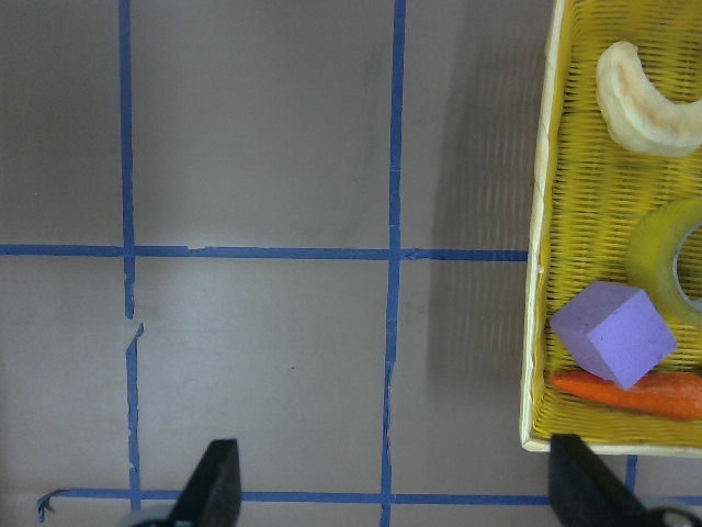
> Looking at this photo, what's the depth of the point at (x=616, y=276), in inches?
about 18.4 in
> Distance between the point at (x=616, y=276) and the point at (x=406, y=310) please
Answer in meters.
about 0.196 m
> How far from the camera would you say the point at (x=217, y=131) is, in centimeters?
about 45.8 cm
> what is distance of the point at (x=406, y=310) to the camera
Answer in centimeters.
about 47.5 cm
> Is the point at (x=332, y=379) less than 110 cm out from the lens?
yep
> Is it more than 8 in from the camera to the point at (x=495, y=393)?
yep
